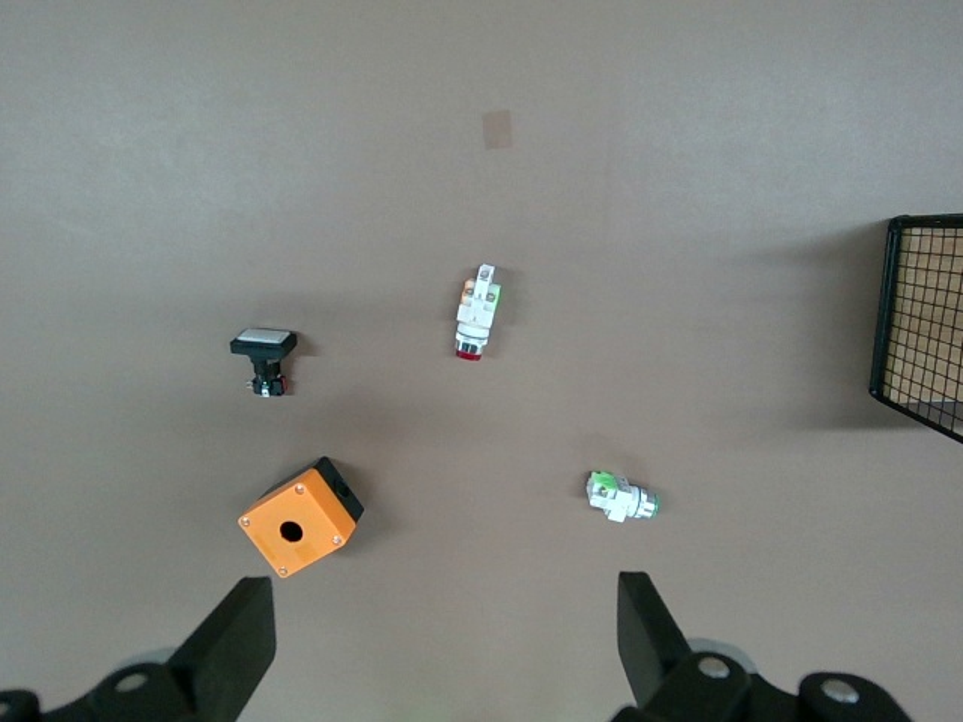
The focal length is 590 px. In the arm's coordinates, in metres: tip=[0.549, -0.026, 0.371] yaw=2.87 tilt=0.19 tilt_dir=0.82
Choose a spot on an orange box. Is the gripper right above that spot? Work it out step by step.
Orange box: pixel (306, 518)
Going straight down, the gripper lands at: (511, 329)
Error right in the picture ≈ -0.183 m
Error up in the picture ≈ -0.161 m
Picture right, in the arm's axes = (cos(yaw), sin(yaw)) = (cos(2.87), sin(2.87)) = (-0.963, 0.268)
Picture up, in the arm's axes = (-sin(yaw), cos(yaw)) = (-0.268, -0.963)
Move = error right × picture right + error up × picture up = -0.183 × (-0.963, 0.268) + (-0.161) × (-0.268, -0.963) = (0.219, 0.106) m
Target = tip + move = (0.549, -0.026) + (0.219, 0.106) = (0.768, 0.080) m
Length of the move = √(0.219² + 0.106²) = 0.243 m
Lined up (within 0.02 m)? 0.243 ≥ 0.02, so no
